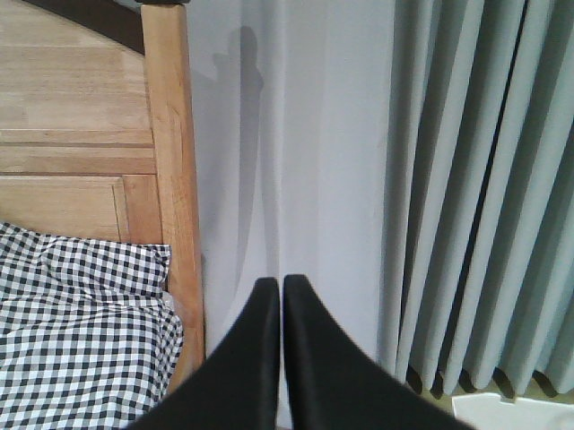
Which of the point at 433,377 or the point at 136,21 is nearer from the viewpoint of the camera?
the point at 136,21

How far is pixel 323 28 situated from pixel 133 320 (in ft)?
2.028

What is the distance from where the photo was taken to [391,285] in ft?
3.695

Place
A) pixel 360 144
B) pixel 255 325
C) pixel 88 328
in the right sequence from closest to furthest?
pixel 255 325
pixel 88 328
pixel 360 144

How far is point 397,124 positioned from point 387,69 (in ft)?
0.540

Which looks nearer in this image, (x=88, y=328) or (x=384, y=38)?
(x=88, y=328)

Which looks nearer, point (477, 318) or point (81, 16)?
point (81, 16)

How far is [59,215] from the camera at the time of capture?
0.861 metres

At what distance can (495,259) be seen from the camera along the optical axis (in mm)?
1154

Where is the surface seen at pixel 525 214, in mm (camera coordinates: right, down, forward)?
(598, 45, 1080)

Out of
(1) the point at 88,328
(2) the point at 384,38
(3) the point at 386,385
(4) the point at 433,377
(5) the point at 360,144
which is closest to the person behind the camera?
(3) the point at 386,385

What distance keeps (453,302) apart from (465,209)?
28.1 cm

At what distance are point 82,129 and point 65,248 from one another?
0.228m

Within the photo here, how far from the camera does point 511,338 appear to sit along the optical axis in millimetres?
1277

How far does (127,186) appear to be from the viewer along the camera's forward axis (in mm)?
839

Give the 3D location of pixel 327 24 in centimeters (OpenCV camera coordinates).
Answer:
(9.4, -32.0, 83.1)

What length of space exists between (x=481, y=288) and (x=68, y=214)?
98.3 centimetres

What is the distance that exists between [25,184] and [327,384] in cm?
90.5

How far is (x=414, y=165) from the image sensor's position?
103.9 cm

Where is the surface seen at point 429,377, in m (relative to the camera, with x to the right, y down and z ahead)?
(0.427, 0.512, 1.261)

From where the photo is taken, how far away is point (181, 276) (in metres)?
0.900

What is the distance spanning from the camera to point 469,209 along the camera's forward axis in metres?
1.058

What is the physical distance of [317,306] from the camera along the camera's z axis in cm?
9.8
